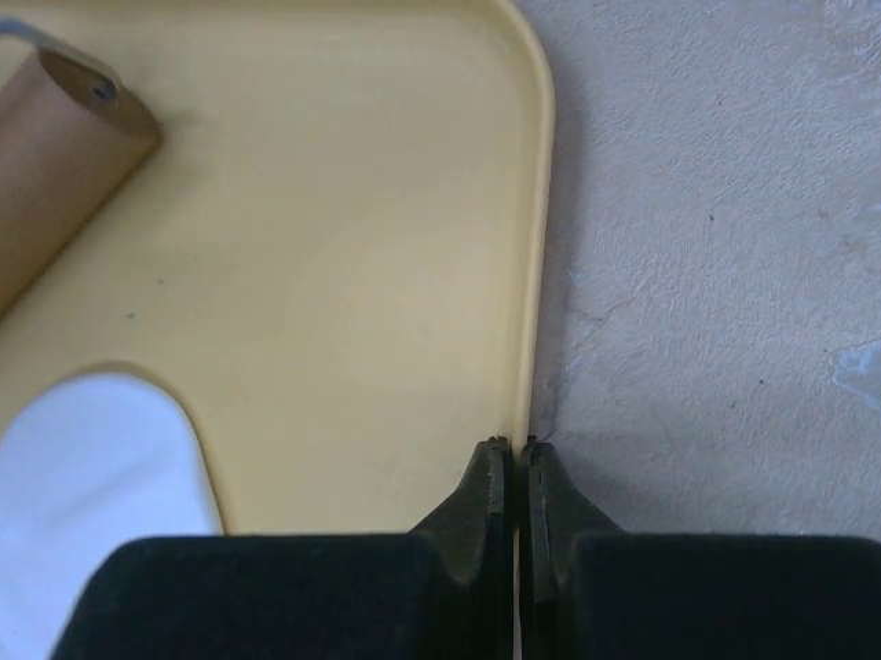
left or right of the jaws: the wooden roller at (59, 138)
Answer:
Compared with the jaws, the wooden roller at (59, 138) is off to the left.
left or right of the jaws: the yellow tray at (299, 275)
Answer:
Compared with the jaws, the yellow tray at (299, 275) is off to the left.
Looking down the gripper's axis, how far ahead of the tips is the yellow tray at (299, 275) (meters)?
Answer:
Along the tool axis, the yellow tray at (299, 275) sits beyond the tool tip by 0.041 m.
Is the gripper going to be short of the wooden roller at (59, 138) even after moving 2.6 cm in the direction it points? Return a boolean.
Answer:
True
